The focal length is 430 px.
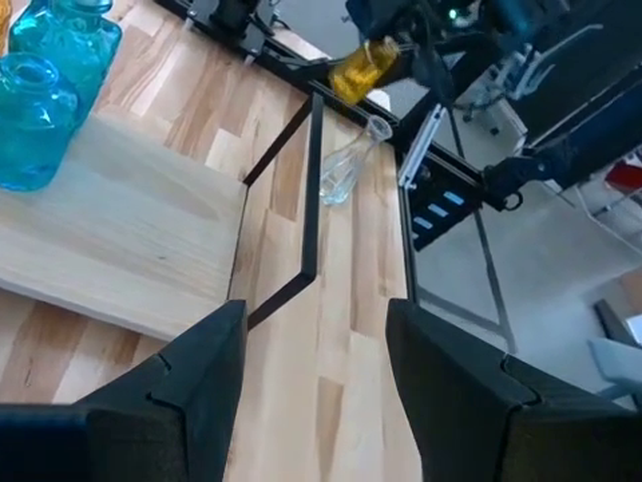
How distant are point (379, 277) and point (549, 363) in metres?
2.376

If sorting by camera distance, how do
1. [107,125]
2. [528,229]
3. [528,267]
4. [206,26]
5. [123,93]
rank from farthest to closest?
[528,229] → [528,267] → [206,26] → [123,93] → [107,125]

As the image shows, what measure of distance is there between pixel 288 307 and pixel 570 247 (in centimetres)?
392.1

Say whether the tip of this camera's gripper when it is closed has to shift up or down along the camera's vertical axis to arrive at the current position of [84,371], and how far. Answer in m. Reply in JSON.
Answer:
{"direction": "down", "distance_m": 0.082}

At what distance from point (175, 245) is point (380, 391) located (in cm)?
27.7

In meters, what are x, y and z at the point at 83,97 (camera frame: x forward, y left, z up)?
(0.329, 0.190, 0.115)

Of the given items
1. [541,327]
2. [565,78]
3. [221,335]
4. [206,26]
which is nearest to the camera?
[221,335]

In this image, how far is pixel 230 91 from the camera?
634mm

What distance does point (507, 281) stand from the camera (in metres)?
2.807

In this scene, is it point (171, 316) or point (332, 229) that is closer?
point (171, 316)

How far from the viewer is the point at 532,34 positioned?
19.44 inches

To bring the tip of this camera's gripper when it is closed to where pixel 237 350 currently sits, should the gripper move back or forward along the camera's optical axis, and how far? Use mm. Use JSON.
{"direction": "back", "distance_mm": 20}

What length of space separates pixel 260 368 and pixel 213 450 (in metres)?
0.355

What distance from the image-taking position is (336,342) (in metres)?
0.488

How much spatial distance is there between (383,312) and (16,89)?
449 mm

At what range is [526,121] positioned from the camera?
4.185 meters

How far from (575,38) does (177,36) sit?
420.9 centimetres

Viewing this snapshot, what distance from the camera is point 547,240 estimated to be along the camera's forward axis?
3588mm

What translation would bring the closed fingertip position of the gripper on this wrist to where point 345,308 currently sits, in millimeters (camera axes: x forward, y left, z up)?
(415, -28, -61)

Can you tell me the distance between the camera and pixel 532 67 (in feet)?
13.195

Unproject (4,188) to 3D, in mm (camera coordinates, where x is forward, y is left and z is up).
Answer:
(313, 245, 41)

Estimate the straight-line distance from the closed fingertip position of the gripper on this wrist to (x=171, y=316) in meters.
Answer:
0.264

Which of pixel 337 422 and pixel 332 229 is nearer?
pixel 337 422

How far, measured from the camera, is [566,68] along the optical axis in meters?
3.941

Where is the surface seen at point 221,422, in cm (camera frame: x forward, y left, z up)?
(7.7, 1.8, -3.3)

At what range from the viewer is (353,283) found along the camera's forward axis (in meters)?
0.560
